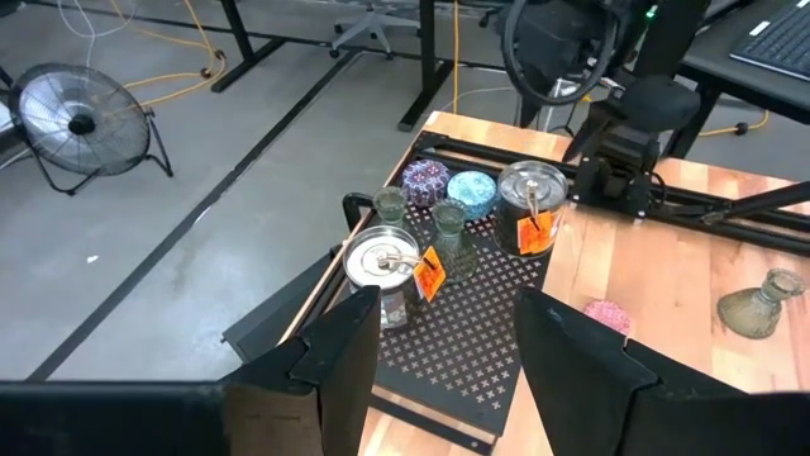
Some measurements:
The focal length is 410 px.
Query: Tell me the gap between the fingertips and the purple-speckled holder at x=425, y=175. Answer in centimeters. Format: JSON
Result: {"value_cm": 44.7}
